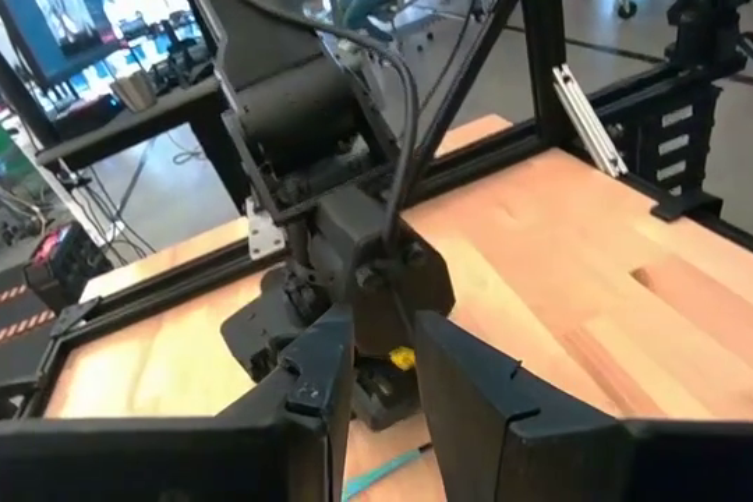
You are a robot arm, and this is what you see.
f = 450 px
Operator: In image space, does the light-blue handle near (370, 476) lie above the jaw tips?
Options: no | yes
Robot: no
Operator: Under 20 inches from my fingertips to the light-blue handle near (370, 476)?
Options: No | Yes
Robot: Yes
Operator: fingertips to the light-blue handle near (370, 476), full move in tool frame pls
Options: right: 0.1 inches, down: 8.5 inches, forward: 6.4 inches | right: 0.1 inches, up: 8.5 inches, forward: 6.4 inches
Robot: right: 0.1 inches, down: 8.5 inches, forward: 6.4 inches
